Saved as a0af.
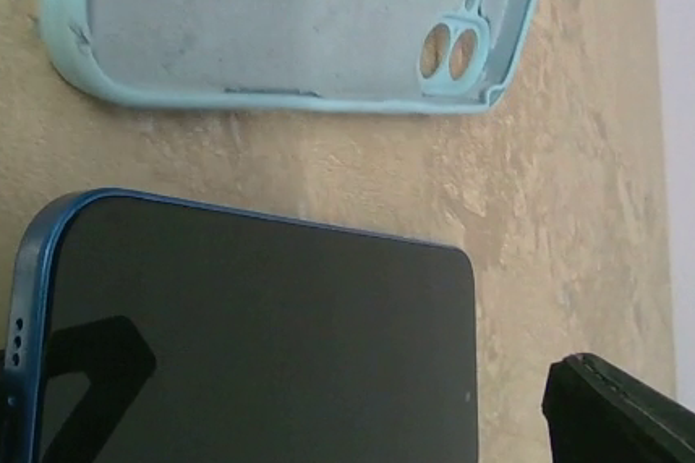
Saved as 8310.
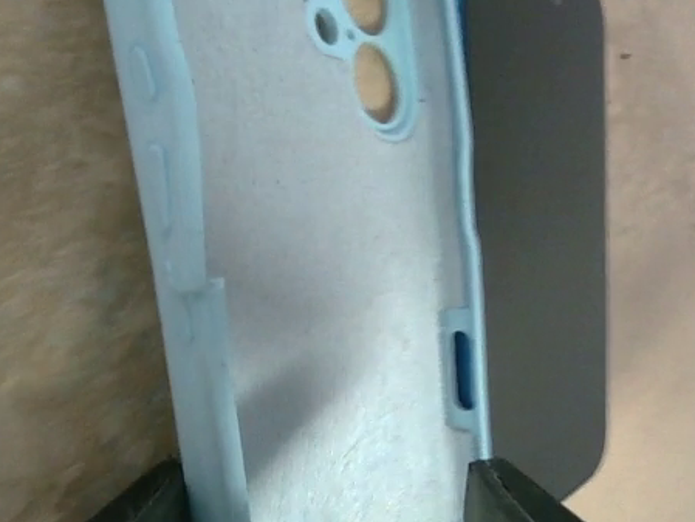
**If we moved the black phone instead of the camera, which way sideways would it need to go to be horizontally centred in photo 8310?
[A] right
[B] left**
[B]

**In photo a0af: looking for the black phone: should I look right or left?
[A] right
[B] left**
[B]

